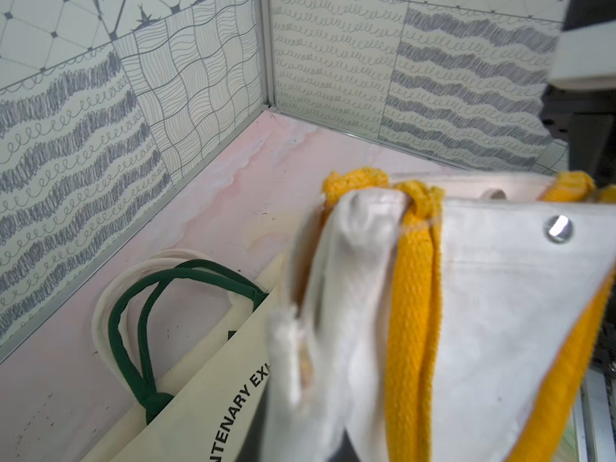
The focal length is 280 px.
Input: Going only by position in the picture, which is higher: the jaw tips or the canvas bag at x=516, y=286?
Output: The canvas bag at x=516, y=286
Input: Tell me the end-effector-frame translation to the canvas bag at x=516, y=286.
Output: Right 7.6 centimeters, up 2.5 centimeters, forward 1.5 centimeters
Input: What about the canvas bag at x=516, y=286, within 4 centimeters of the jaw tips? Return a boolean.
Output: False
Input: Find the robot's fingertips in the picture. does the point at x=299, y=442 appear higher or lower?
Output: Lower
